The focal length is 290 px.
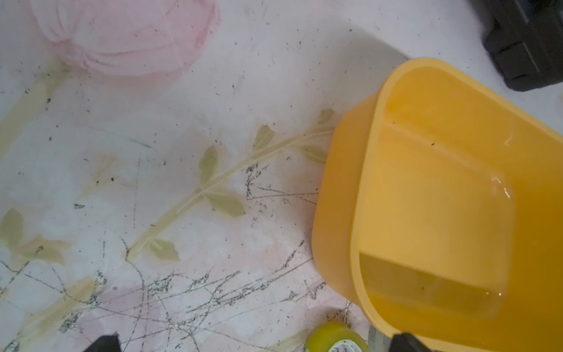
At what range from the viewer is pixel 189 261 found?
7.02 inches

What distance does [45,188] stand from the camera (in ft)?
0.49

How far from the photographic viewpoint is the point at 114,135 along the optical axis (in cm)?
16.8

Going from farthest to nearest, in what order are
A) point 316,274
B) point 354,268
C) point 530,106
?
point 530,106 → point 316,274 → point 354,268

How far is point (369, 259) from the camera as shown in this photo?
0.23 meters

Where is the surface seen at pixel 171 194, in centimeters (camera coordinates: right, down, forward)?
(-7.1, 1.2, 17.8)

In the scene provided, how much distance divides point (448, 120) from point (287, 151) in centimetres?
13.5

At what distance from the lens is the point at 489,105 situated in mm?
220

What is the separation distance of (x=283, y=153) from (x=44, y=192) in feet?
0.49

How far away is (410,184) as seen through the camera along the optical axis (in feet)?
0.85

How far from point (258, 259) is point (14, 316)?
5.55 inches

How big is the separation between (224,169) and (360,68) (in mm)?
143

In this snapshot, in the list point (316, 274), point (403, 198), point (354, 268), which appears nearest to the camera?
point (354, 268)

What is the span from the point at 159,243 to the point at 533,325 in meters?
0.31

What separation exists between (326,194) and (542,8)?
25.5 cm

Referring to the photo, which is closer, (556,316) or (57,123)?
(57,123)

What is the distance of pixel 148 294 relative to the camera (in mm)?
166

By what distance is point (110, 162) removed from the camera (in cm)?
16.5

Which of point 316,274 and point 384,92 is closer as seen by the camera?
point 384,92

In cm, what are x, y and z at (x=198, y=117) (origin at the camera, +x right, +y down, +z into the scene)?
(-5.6, -3.7, 19.0)

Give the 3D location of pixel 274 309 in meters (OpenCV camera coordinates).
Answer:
(-0.006, 0.089, 0.199)

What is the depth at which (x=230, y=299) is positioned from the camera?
187mm
